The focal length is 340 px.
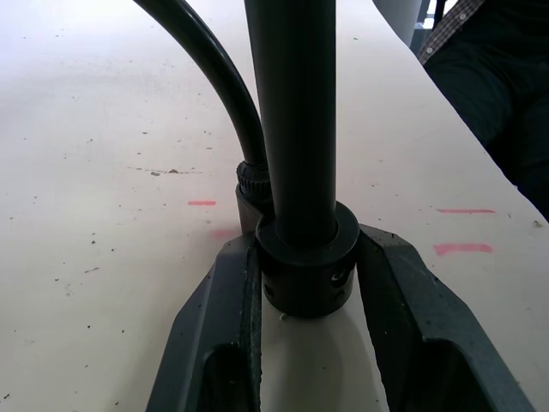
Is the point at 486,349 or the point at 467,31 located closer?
the point at 486,349

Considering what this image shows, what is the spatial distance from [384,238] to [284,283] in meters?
0.03

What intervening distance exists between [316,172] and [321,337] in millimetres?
51

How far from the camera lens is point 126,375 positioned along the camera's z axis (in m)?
0.09

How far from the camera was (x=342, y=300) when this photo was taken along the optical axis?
3.83 inches

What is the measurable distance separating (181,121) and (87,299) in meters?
0.10

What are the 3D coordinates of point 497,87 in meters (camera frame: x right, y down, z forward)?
(0.445, -0.236, 0.669)

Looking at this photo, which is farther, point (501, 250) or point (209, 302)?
point (501, 250)

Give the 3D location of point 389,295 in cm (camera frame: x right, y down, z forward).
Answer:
(2.3, 1.8, 6.9)

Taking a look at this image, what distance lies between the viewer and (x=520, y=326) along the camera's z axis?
9.7 cm

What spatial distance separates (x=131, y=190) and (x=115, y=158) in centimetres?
2.6

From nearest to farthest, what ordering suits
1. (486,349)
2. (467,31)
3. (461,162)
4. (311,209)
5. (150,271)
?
(486,349), (311,209), (150,271), (461,162), (467,31)

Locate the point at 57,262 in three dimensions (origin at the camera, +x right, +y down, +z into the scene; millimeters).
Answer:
(-74, 19, 114)

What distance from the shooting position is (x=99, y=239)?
12.1 centimetres

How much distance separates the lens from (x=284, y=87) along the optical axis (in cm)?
6.2

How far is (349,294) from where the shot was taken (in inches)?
3.98

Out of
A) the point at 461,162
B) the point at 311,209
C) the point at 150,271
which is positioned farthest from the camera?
the point at 461,162

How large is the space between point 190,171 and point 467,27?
895 millimetres

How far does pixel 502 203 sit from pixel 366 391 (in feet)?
0.31

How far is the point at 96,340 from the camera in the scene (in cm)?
9.5

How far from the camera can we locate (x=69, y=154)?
6.15 inches

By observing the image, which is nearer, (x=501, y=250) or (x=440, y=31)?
(x=501, y=250)

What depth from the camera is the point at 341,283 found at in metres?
0.09
